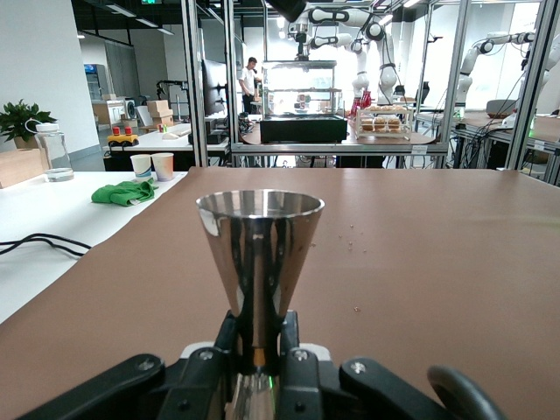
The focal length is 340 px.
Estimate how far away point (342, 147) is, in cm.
182.4
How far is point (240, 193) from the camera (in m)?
0.140
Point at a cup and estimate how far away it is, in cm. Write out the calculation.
Pixel: (162, 159)
Edge pixels: (162, 152), (162, 180)
Apparent size = 180 - 152 = 28 px
True size ~ 9.6 cm
Distance from the camera = focal length * true size / apparent size = 340 * 9.6 / 28 = 116.6 cm
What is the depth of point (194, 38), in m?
1.135
